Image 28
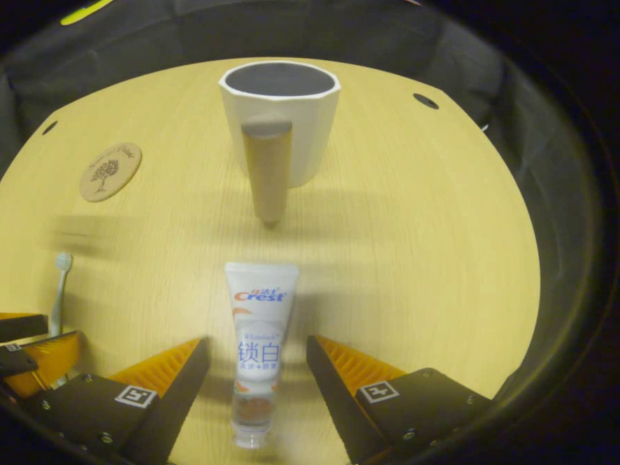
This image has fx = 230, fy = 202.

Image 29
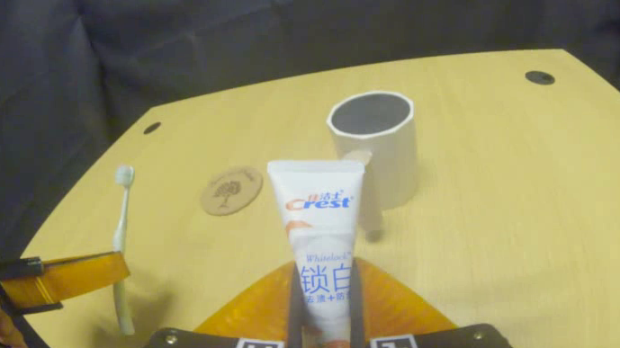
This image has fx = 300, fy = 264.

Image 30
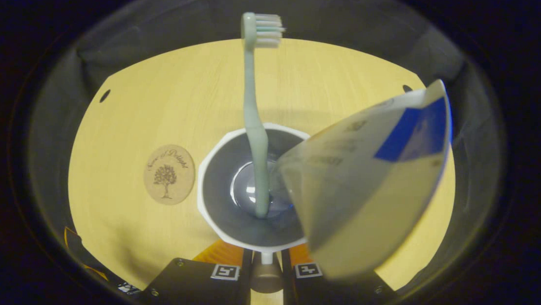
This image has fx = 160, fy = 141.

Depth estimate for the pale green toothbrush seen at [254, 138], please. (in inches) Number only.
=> 3.4
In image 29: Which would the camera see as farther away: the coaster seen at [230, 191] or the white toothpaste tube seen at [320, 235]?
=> coaster
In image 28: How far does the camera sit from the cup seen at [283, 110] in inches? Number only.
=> 4.1
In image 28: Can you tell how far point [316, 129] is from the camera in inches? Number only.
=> 5.0
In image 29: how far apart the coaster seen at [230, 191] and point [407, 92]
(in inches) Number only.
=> 12.8
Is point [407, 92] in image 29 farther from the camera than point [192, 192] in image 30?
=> yes
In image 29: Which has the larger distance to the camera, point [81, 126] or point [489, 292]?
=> point [81, 126]
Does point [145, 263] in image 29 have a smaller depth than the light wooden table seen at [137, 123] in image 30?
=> no
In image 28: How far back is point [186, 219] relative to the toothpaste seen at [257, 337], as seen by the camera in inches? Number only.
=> 1.8
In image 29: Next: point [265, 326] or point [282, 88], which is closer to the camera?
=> point [265, 326]
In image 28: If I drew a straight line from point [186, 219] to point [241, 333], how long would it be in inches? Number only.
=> 4.4
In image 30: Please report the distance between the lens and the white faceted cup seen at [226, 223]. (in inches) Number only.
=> 3.1
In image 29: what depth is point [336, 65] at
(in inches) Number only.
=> 26.2
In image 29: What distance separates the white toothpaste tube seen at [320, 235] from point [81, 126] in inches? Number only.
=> 38.6
